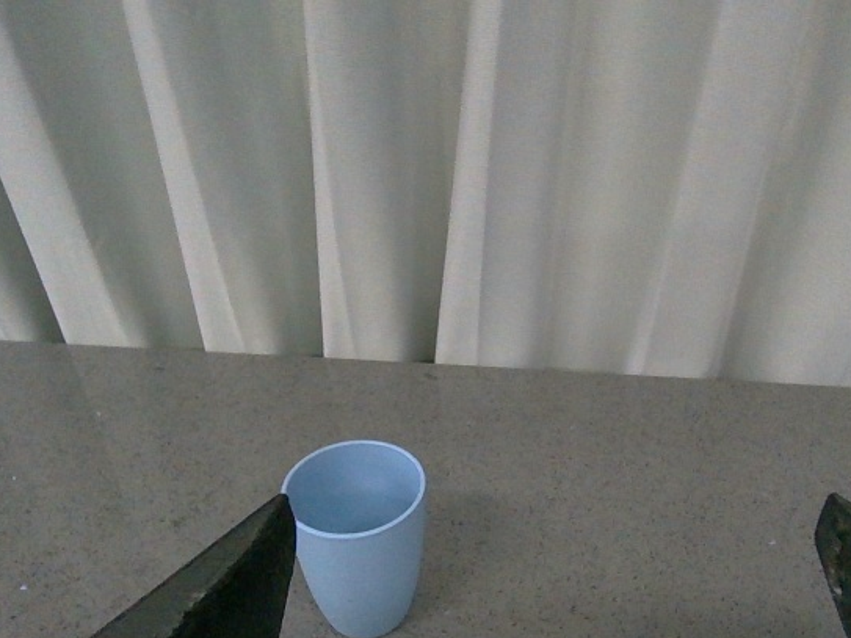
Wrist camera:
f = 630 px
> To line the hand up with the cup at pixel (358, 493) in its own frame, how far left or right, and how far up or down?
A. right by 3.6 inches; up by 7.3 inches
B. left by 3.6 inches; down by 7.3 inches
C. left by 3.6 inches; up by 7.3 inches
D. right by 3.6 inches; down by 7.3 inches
B
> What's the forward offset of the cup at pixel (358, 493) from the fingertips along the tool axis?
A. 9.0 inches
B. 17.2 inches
A
